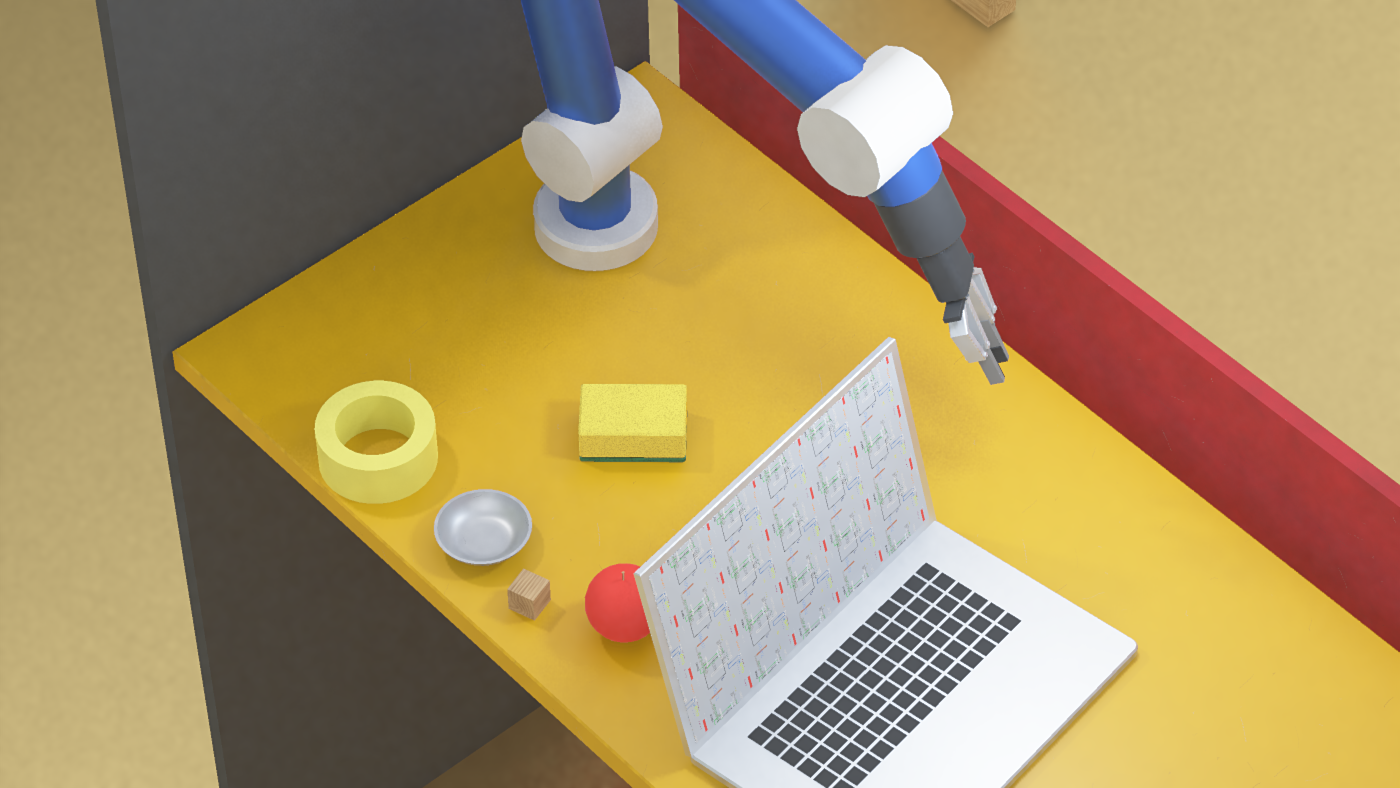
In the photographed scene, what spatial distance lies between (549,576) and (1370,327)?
5.862ft

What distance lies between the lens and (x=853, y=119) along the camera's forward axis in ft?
12.665

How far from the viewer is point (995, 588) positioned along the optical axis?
13.441ft

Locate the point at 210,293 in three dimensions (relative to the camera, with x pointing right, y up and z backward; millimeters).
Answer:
(-479, 98, -4327)

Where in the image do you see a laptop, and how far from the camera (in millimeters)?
(861, 619), 4074 millimeters

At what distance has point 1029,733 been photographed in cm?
398.3

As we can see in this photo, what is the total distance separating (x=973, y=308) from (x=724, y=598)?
36.0 centimetres

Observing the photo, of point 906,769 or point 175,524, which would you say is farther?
point 175,524

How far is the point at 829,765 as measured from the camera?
12.995ft

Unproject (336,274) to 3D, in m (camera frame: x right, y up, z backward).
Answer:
(-0.361, 0.119, -4.395)

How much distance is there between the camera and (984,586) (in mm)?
4099

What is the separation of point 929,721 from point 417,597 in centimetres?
104.1

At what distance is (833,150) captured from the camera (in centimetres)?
390.1

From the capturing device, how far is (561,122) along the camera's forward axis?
427.7 cm

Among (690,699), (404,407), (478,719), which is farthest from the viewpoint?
(478,719)

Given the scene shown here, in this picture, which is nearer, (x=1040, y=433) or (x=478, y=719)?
(x=1040, y=433)

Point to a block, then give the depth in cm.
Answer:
(529, 594), 407.8 cm

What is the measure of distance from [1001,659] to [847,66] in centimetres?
56.7

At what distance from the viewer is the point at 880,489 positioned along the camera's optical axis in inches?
160.26
